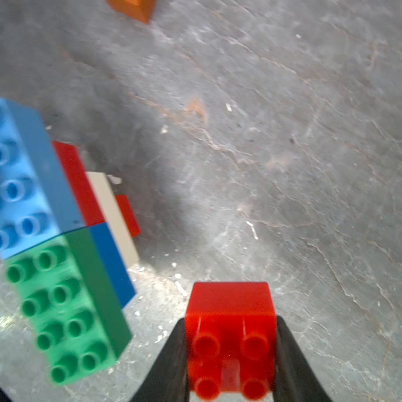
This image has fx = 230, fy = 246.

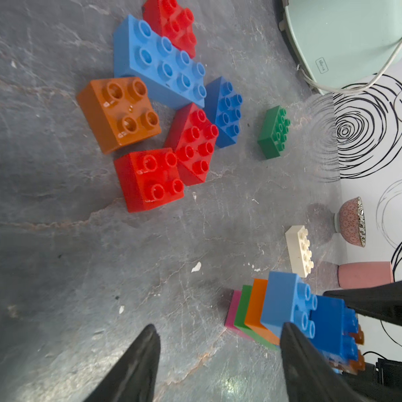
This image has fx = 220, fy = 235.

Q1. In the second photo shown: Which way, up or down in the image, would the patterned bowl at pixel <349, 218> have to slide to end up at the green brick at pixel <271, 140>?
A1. up

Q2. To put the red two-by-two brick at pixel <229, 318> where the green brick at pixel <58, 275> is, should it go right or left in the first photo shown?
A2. left

